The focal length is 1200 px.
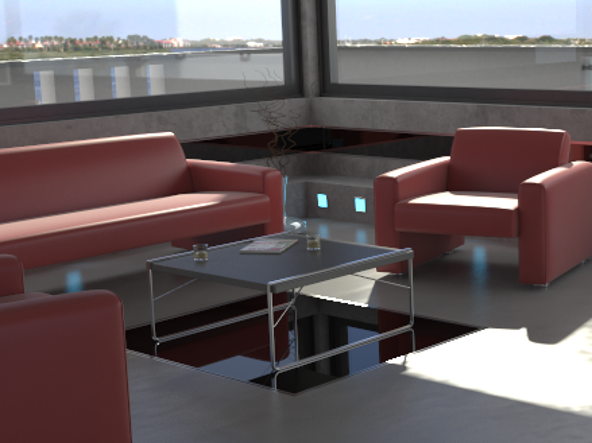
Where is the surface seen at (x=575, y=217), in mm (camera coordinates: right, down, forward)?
(1763, -25, 7435)

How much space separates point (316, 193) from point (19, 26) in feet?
8.96

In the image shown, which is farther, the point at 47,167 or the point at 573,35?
the point at 573,35

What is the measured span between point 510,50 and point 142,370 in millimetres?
4449

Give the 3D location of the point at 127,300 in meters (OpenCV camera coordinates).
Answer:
(-1.00, 0.48, 7.40)

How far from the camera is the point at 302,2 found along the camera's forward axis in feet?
34.1

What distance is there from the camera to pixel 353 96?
10.3 metres

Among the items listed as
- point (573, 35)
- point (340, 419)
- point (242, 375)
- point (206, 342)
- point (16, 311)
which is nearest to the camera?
point (16, 311)

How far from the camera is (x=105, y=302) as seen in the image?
4.56m

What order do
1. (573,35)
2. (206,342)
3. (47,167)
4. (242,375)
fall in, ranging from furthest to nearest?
(573,35) → (47,167) → (206,342) → (242,375)

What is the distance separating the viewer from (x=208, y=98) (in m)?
9.85

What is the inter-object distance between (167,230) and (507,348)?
2.43 metres

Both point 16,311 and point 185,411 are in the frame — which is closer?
point 16,311

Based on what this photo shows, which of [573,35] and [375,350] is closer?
[375,350]

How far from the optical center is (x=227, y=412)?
5.22 metres

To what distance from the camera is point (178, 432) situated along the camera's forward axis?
501 cm

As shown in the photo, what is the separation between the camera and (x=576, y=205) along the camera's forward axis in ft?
24.4

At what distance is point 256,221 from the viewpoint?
26.0 feet

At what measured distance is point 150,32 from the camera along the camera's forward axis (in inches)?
373

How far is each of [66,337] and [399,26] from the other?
6001 millimetres

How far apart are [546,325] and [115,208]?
2.88 metres

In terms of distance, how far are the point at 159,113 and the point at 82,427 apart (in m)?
5.12

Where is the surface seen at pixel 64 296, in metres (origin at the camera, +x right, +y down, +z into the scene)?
(-0.84, 0.28, 4.55)
